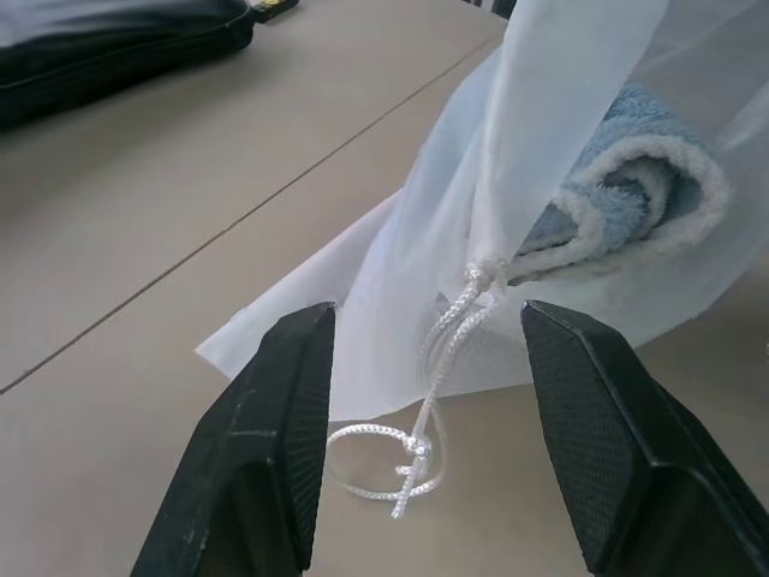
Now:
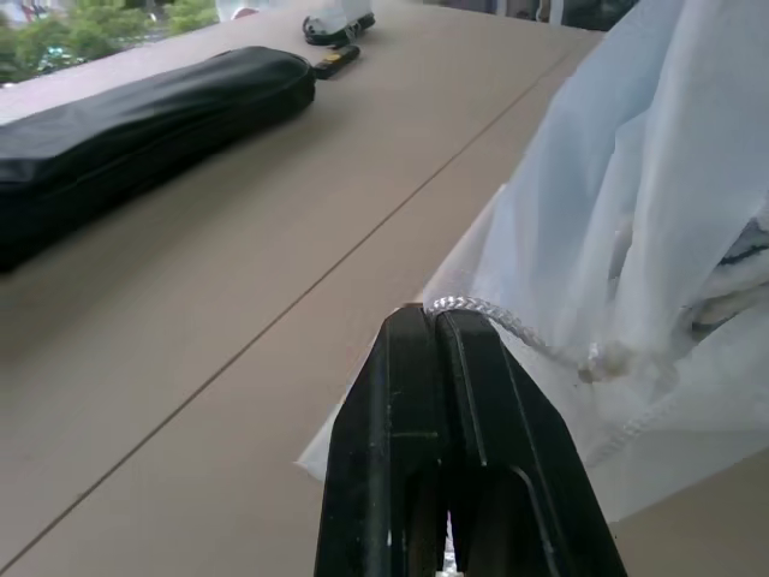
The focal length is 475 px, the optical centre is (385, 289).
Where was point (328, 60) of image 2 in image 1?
[267, 4]
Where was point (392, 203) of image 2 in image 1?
[321, 151]
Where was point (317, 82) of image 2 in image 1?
[255, 25]
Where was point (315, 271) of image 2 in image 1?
[248, 201]
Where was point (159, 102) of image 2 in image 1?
[97, 18]
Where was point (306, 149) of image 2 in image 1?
[243, 90]
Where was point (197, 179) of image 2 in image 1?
[133, 102]
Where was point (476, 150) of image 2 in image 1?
[399, 115]
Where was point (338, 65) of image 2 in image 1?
[276, 10]
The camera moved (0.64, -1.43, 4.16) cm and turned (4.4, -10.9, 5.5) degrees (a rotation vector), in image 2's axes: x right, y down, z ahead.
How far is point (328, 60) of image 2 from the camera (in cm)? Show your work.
Same point in image 1: (267, 4)
Lens distortion: small
Corrected for the turn = (267, 4) rotated by (-4.4, 10.9, -5.5) degrees = (339, 67)
Shift in x = 339 − 328 = 11 px
Pixels from centre = 339 − 385 = -46 px
Depth = (focal length × move right − pixels from centre × move ahead) ÷ shift = (475 × 0.64 − (-46) × 4.16) ÷ 11 = (304 − (-191.36)) ÷ 11 = 495.36 ÷ 11 = 45.0 cm
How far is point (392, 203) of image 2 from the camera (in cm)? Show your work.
Same point in image 1: (321, 151)
Lens distortion: small
Corrected for the turn = (321, 151) rotated by (-4.4, 10.9, -5.5) degrees = (401, 193)
Shift in y = 193 − 203 = -10 px
Pixels from centre = 193 − 289 = -96 px
Depth = (focal length × move down − pixels from centre × move ahead) ÷ shift = (475 × (-1.43) − (-96) × 4.16) ÷ (-10) = (-679.25 − (-399.36)) ÷ (-10) = -279.89 ÷ (-10) = 28.0 cm
